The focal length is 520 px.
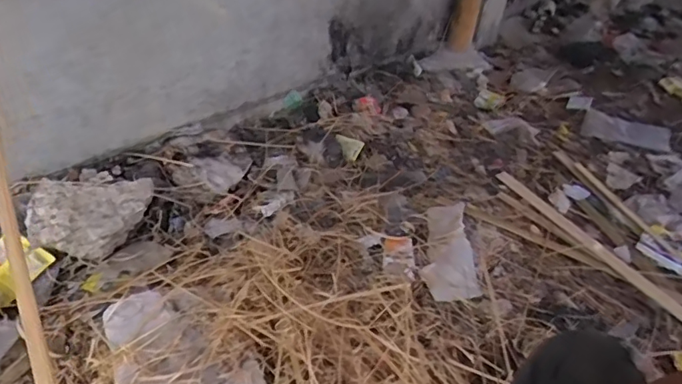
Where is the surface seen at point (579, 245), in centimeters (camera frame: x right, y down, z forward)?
(52.2, 11.8, 114.9)

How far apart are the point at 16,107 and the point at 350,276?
74.0 cm

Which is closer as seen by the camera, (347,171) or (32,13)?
(32,13)

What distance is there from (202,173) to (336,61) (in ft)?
2.057

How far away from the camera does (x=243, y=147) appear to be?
4.440 feet

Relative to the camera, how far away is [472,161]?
1407 millimetres

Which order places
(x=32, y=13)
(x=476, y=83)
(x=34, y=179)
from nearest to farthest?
(x=32, y=13)
(x=34, y=179)
(x=476, y=83)

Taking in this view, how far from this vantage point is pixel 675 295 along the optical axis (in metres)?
1.045

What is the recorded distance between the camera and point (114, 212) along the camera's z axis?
103.7 cm

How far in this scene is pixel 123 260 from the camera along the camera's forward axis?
3.400 ft

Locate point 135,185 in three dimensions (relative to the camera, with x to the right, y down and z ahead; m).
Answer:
(-0.432, -0.015, 1.101)

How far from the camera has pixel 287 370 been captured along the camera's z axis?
77.2cm

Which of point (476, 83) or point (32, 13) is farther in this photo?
point (476, 83)

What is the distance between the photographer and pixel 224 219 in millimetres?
1131

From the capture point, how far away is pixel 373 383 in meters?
0.771

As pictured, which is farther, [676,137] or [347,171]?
[676,137]

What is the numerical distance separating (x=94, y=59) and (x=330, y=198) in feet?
1.945

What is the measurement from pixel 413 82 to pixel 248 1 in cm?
64.1

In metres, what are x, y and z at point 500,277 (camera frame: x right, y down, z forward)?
(0.329, 0.176, 1.079)

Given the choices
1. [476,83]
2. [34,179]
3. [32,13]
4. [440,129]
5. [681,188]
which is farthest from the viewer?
[476,83]

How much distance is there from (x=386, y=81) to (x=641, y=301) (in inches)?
37.39

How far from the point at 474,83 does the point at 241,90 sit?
82.4 cm

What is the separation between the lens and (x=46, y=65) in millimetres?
1042
